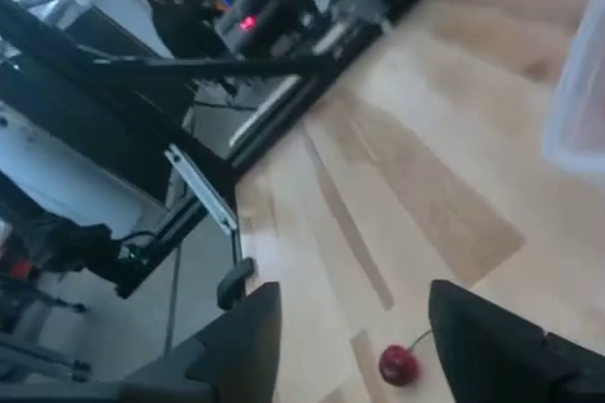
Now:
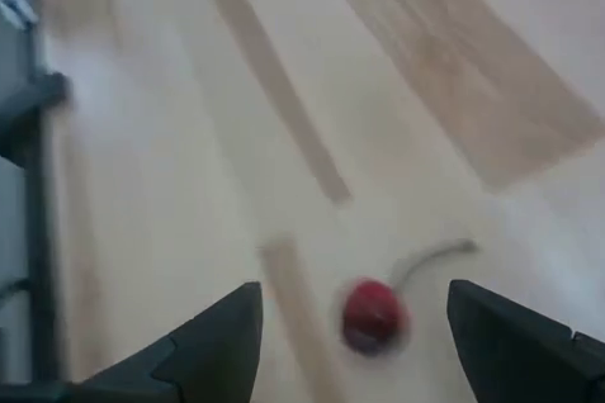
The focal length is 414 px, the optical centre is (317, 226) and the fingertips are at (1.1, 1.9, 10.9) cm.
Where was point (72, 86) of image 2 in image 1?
[256, 263]
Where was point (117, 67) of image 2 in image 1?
[277, 248]
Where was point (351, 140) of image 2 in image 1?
[395, 271]
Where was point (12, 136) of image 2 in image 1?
[228, 297]
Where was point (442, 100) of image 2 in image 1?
[440, 241]
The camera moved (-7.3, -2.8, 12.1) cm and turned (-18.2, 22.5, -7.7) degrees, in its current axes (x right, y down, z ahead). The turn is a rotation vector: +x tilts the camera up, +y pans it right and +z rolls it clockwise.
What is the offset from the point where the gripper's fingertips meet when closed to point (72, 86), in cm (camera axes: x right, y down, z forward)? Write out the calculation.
Same point in image 1: (256, 263)
Lens distortion: small, but the shift is too small to rely on once the turn is undone
Depth by eye ≈ 22.6 cm
Right of the camera ≈ -13.6 cm
Down from the camera ≈ -7.7 cm
Offset = (right, down, depth) - fingertips = (-13.6, -7.7, 22.6) - (1.1, 1.9, 10.9) = (-14.7, -9.6, 11.7) cm
Between the fingers? no
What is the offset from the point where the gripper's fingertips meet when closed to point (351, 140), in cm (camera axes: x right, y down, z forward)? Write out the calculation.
Same point in image 1: (395, 271)
Lens distortion: small
With the camera's turn undone = (395, 271) rotated by (18.2, -22.5, 7.7) degrees = (232, 136)
Shift in x = 232 - 351 = -119 px
Pixels from centre = 232 - 317 = -85 px
Depth = (focal length · move right - pixels from centre · move ahead) / shift = (414 · (-7.3) - (-85) · 12.1) / (-119) = (-3022.2 - (-1028.5)) / (-119) = -1993.7 / (-119) = 16.8 cm
Right of the camera = (x - centre x) · depth / focal length = (351 - 317) · 16.8 / 414 = 1.4 cm
Down from the camera = (y - centre y) · depth / focal length = (140 - 226) · 16.8 / 414 = -3.5 cm
Offset = (right, down, depth) - fingertips = (1.4, -3.5, 16.8) - (1.1, 1.9, 10.9) = (0.3, -5.4, 5.9) cm
Between the fingers? no
